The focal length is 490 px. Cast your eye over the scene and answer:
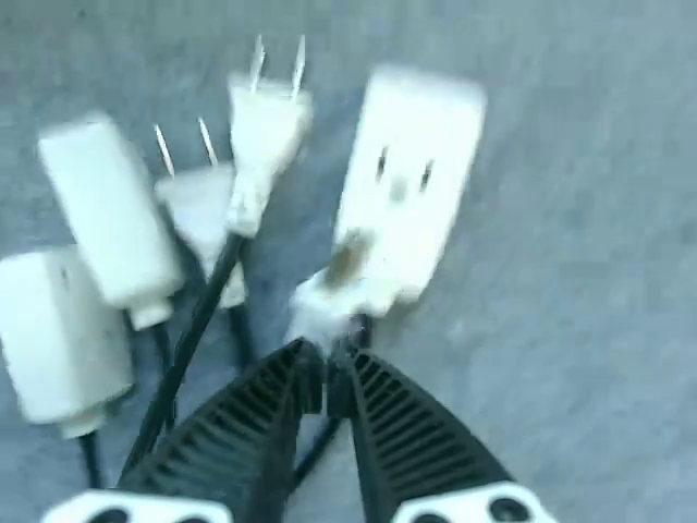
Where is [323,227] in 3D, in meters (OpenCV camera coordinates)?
(-0.011, -0.010, 0.144)

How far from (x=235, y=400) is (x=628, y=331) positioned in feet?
0.329

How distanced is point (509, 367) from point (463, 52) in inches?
3.37

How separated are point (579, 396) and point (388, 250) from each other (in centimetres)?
6.6

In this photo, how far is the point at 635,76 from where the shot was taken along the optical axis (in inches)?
4.80

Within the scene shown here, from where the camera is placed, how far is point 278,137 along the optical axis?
0.135 metres

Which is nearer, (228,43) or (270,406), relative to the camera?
(270,406)

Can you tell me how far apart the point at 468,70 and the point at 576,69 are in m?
0.027

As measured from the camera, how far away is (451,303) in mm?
137

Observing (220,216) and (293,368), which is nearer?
(293,368)

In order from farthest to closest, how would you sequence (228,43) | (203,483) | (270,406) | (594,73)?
(228,43) → (594,73) → (270,406) → (203,483)

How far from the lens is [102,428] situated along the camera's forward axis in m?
0.166

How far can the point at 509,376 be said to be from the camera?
136mm

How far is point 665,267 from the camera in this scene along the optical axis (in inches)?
4.94

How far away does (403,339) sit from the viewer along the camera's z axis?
141 millimetres

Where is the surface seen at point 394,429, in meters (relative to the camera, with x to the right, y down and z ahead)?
(0.007, 0.033, 0.096)

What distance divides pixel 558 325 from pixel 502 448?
0.124ft

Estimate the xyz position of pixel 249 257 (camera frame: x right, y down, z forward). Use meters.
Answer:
(-0.034, -0.001, 0.150)

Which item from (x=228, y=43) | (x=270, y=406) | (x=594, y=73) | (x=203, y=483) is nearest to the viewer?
(x=203, y=483)

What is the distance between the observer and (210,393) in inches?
6.15

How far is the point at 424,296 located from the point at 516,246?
1.12 inches

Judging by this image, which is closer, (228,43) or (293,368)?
(293,368)

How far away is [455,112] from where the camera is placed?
114 millimetres
